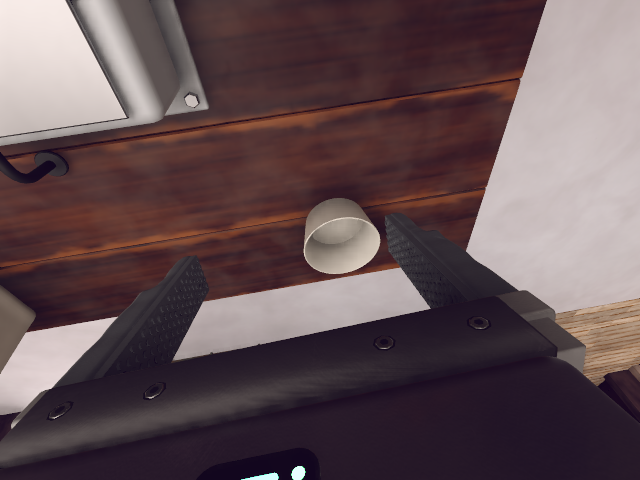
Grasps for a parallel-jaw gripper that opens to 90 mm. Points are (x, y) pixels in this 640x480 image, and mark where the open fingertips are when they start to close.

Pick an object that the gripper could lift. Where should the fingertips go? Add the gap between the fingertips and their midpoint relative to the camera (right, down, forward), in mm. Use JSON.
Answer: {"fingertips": [[348, 222], [361, 188]], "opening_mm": 51, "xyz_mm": [43, -42, 382]}

